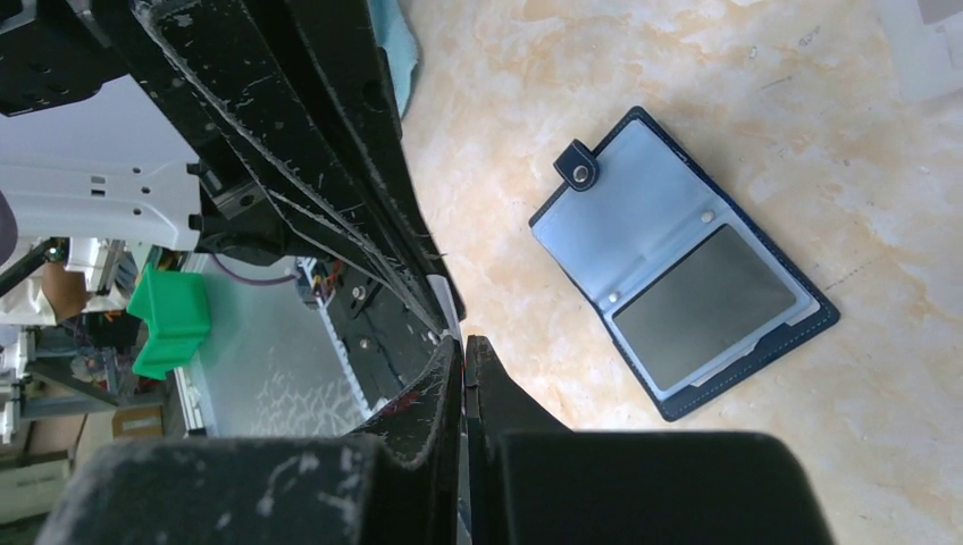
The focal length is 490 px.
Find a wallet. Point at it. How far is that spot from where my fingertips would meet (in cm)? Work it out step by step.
Where the fingertips would meet: at (468, 343), depth ≈ 14.9 cm
Wallet: at (706, 303), depth ≈ 26.5 cm
Forward = object depth - fingertip depth = 26.5 - 14.9 = 11.6 cm
Right of the fingertips ≈ 12.6 cm
Down from the fingertips ≈ -0.5 cm
Straight-line distance = sqrt(forward^2 + right^2 + down^2) = sqrt(11.6^2 + 12.6^2 + (-0.5)^2) = 17.1 cm
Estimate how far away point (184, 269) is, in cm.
88.3
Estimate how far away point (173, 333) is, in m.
0.741
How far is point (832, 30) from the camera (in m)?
0.238
